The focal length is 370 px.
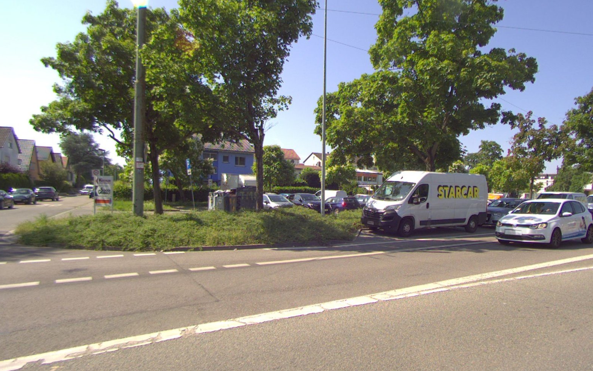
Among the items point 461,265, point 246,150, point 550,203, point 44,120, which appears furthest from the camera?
point 246,150

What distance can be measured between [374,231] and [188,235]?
279 inches

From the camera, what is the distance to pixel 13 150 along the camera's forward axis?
203 feet

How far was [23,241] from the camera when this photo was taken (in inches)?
413

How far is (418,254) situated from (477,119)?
662 inches

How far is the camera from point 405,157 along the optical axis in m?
19.5

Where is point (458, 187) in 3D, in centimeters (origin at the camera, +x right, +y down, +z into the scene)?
(680, 6, 1535)

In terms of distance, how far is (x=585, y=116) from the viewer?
1152 inches

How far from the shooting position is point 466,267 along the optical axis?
282 inches

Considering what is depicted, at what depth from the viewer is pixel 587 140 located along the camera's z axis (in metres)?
29.0

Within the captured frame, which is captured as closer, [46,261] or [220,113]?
[46,261]

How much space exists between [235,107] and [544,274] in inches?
411

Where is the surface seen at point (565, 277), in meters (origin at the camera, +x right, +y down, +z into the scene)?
(4.73, 1.56, 6.35)

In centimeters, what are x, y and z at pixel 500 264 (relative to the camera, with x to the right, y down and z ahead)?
(423, 157, 753)

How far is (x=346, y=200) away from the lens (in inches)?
981

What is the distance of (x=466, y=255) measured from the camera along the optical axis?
869 cm

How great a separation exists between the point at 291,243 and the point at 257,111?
5217 millimetres

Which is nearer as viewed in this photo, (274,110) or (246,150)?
(274,110)

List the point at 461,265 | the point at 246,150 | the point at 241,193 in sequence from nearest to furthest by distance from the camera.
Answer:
the point at 461,265, the point at 241,193, the point at 246,150

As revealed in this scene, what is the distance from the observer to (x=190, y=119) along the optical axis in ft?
40.6

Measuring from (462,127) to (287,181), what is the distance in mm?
29580

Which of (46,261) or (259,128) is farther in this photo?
(259,128)

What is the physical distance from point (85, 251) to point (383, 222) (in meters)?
9.62
